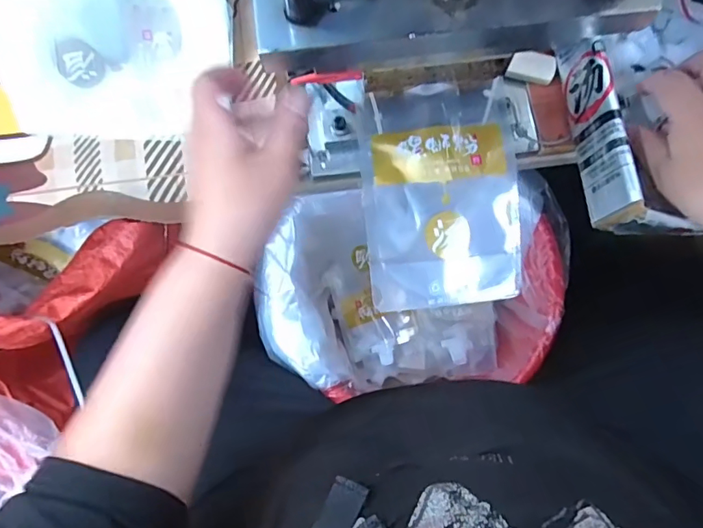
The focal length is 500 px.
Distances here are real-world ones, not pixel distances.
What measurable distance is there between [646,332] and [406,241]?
0.325m

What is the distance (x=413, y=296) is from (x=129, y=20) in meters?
0.327

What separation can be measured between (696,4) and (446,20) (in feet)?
0.749

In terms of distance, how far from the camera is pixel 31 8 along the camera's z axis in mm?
398

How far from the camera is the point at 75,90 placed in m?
0.420

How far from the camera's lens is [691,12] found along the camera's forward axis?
15.02 inches

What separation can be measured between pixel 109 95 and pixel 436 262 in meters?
0.310

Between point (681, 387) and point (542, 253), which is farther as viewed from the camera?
point (542, 253)

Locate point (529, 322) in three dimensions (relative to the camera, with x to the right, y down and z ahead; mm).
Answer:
(226, 74, 632)

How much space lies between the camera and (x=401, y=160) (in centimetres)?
36.6

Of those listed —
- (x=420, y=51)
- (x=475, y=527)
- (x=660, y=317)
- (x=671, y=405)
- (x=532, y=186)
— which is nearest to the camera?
(x=475, y=527)

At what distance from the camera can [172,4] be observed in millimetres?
415

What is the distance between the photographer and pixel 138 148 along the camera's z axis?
0.430m

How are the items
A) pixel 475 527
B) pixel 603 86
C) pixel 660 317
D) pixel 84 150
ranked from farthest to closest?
1. pixel 660 317
2. pixel 84 150
3. pixel 603 86
4. pixel 475 527

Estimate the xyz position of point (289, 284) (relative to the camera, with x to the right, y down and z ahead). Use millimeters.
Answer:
(-73, 24, 585)

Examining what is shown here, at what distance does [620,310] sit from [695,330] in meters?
0.069

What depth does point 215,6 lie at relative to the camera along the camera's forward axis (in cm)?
41.7

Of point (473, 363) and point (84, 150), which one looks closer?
point (84, 150)

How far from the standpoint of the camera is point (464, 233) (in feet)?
1.197

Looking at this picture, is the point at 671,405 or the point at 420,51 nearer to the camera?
the point at 420,51

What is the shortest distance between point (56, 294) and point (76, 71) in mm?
239

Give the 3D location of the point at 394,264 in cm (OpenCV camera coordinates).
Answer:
(3.1, 0.1, 36.0)

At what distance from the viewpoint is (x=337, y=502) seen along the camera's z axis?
0.316m
